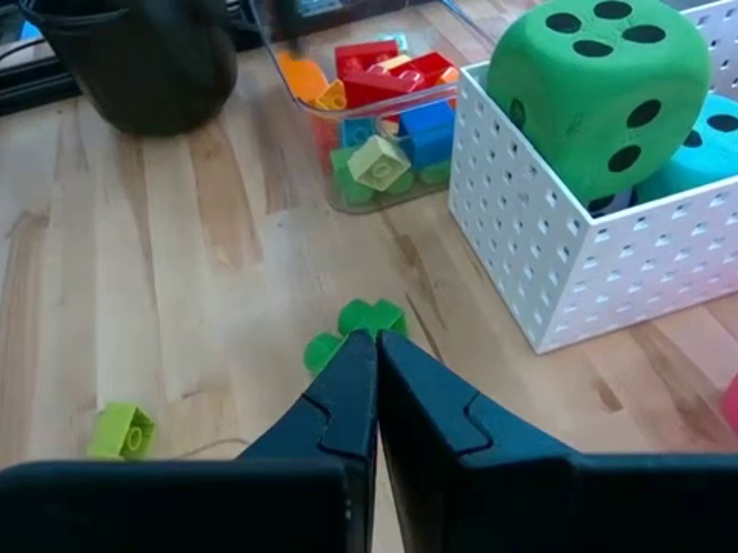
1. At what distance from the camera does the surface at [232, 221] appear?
0.414 meters
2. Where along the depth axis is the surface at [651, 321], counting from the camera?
0.334 meters
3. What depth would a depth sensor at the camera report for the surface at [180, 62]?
0.429 meters
